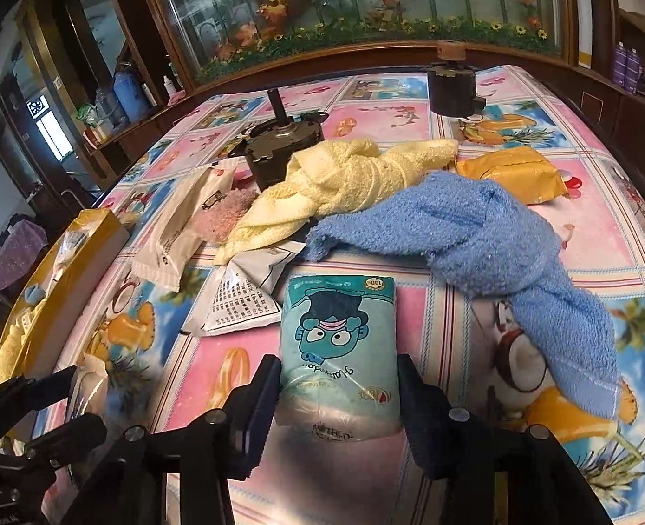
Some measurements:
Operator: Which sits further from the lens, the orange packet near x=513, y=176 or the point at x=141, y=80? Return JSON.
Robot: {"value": "point at x=141, y=80"}
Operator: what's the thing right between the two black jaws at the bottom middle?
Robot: a teal packet with a cartoon face
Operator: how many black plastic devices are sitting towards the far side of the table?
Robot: two
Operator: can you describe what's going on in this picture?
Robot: a table with a colourful fruit-patterned cloth has towels, packets and black devices spread over it, with black gripper parts reaching in from the bottom.
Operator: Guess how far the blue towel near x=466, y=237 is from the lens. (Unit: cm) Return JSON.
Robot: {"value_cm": 11.1}
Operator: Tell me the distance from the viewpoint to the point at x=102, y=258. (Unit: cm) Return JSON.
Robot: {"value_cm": 24.8}
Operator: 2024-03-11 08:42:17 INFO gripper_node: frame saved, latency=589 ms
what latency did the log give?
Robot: 589 ms
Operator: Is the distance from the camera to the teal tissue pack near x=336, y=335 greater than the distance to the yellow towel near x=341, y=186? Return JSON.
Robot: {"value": false}
